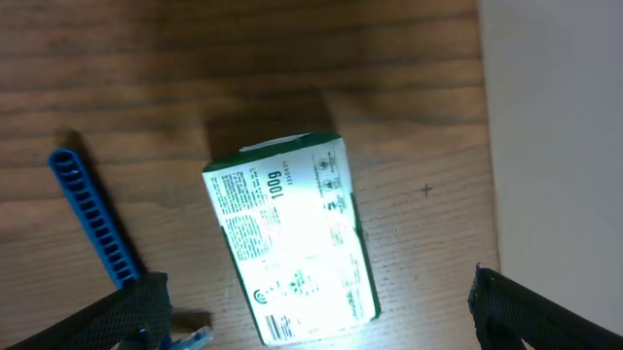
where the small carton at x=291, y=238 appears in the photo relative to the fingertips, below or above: above
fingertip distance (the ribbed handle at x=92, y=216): 107 millimetres
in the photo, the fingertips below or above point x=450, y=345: above
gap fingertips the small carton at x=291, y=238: 34 millimetres
